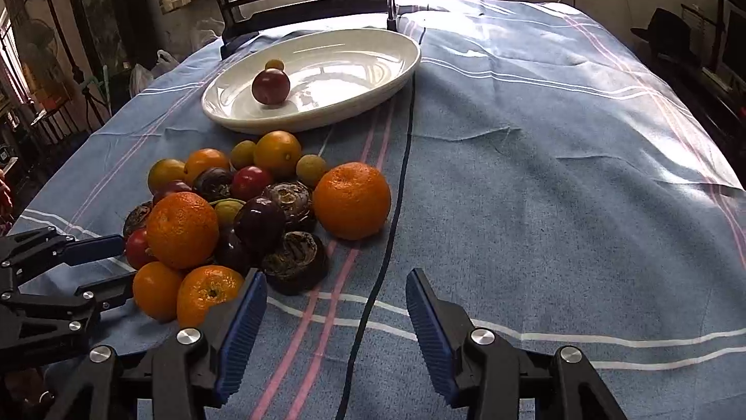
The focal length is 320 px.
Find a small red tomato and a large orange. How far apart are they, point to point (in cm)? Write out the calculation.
Small red tomato: at (251, 180), depth ≈ 20.9 cm
Large orange: at (351, 199), depth ≈ 17.0 cm
Difference in the image plane ≈ 6.7 cm
Depth difference = 20.9 − 17.0 = 3.9 cm
Distance = √(difference in the image plane² + depth difference²) = √(6.7² + 3.9²) = 7.8 cm
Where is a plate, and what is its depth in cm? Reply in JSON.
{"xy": [345, 71], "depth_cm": 36.2}
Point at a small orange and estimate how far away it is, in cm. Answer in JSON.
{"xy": [211, 285], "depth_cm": 14.4}
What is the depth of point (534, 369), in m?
0.07
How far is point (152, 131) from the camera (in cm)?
38.0
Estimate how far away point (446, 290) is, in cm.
14.9
